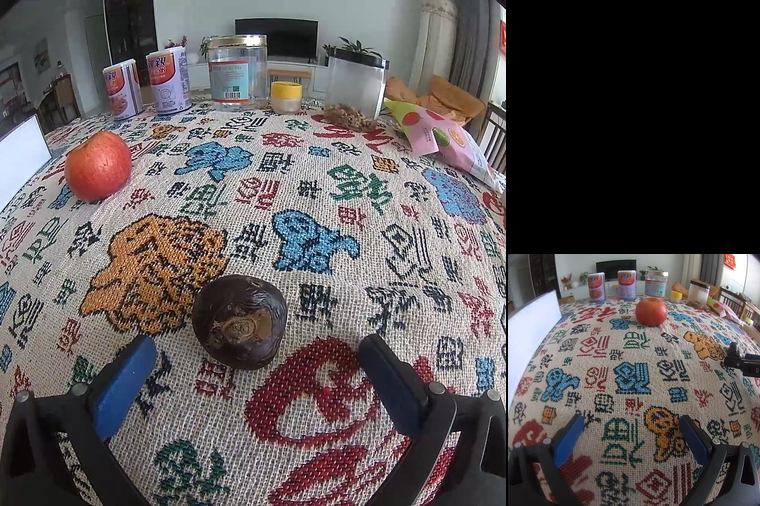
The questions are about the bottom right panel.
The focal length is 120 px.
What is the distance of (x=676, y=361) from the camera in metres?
0.164

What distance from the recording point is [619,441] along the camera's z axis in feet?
0.325

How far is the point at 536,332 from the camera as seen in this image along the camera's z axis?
0.177m

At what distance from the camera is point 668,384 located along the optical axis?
0.140m

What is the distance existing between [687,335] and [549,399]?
0.258 meters

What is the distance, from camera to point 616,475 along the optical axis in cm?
7.9

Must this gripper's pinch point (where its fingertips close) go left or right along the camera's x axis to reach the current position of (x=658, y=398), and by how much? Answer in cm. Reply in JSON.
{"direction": "right", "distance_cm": 3.0}

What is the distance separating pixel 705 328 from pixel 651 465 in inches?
12.43

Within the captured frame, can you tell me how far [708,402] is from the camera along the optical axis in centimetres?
12.4

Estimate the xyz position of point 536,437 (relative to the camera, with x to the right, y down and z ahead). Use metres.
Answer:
(-0.110, 0.065, 0.089)

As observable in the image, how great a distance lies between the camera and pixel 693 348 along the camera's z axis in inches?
7.35

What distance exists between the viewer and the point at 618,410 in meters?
0.119

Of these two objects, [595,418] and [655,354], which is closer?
[595,418]

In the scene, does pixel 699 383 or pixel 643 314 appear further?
pixel 643 314

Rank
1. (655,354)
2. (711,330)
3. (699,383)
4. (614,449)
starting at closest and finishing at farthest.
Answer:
(614,449) → (699,383) → (655,354) → (711,330)

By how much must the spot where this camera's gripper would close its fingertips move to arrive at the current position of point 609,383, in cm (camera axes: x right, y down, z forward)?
(-2.5, -3.3, 0.9)

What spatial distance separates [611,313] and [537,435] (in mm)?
306

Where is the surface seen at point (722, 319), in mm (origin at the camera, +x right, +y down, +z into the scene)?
(359, -245, 338)

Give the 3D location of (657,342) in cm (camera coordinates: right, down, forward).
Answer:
(4.0, -6.4, 19.3)

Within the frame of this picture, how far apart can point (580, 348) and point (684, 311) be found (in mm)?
341

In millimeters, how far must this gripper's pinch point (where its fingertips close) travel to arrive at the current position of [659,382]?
50

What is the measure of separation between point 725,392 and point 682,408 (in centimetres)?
7.9

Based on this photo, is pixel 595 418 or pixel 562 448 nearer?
pixel 562 448

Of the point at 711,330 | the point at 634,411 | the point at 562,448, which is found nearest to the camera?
the point at 562,448

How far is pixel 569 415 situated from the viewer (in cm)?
11.1

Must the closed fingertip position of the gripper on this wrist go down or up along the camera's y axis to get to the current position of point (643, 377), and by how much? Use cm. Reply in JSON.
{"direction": "up", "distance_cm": 4.1}

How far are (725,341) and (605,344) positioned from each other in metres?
0.285
